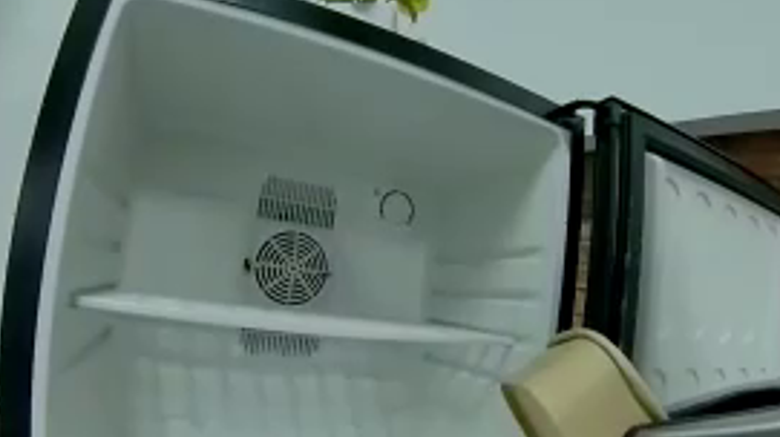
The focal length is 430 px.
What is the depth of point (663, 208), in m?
0.345
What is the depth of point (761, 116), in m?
0.586
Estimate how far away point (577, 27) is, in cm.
83.5
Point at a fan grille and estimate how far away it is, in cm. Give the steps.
Pixel: (292, 268)
Endpoints: (265, 242), (318, 294)
Apparent span = √((318 - 265)² + (294 - 242)²) = 74 px
Physical span ≈ 8.1 cm
Distance from the camera = focal length · physical span / apparent span = 430 · 8.1 / 74 = 47.1 cm
